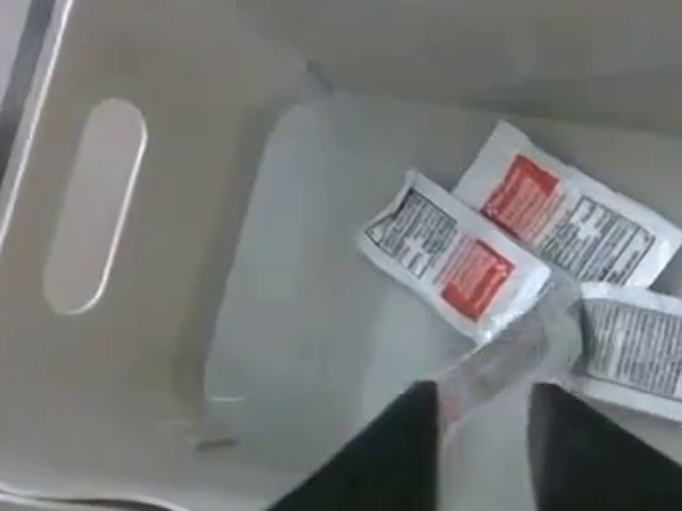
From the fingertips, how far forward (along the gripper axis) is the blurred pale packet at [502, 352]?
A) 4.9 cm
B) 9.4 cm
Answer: A) 4.9 cm
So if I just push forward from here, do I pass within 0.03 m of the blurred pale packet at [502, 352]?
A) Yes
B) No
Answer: A) Yes
